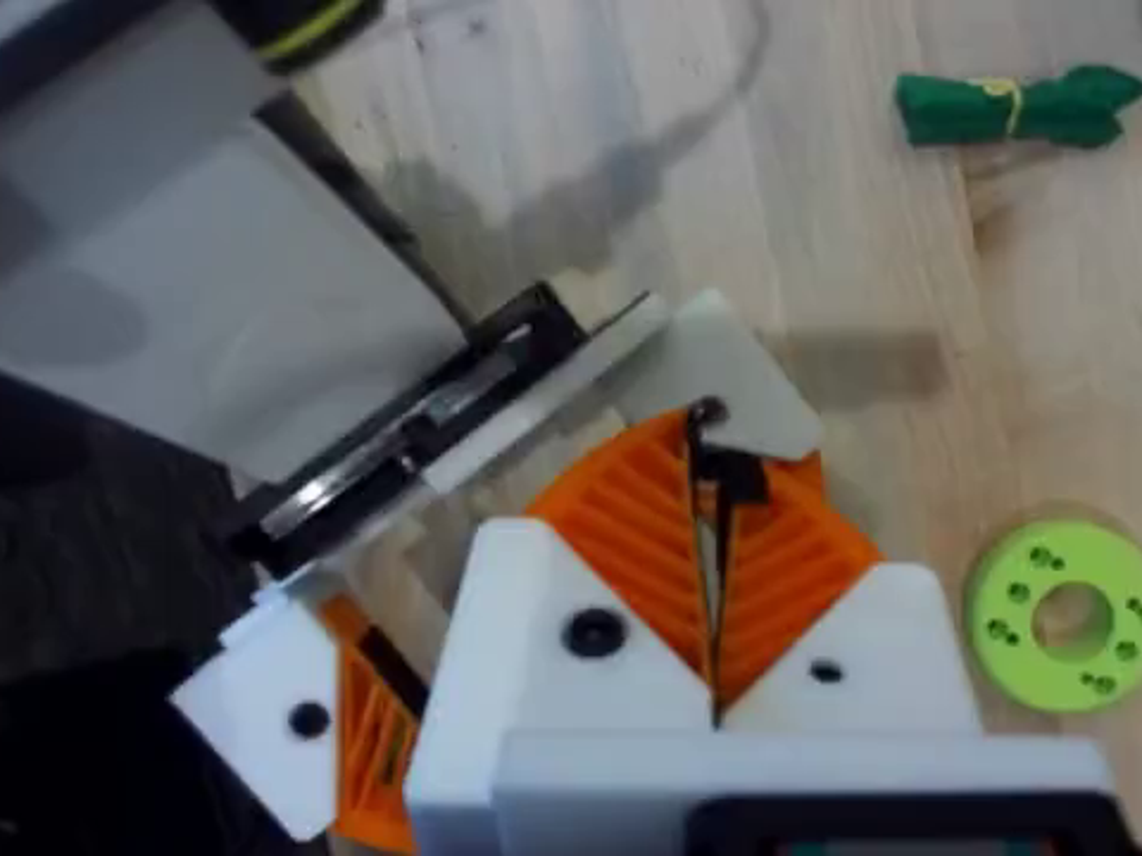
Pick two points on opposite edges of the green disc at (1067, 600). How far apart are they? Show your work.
True size ≈ 8.8 cm
Edge pixels: (1067, 521), (1067, 712)
Size in pixels = 712 − 521 = 191 px
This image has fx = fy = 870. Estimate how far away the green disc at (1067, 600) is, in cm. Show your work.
Depth = focal length × true size ÷ size in pixels = 870 × 8.8 ÷ 191 = 40.1 cm
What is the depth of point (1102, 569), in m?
0.391
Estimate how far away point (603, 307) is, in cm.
39.9
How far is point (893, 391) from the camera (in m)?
0.403
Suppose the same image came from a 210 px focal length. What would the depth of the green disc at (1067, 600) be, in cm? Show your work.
Depth = focal length × true size ÷ size in pixels = 210 × 8.8 ÷ 191 = 9.7 cm
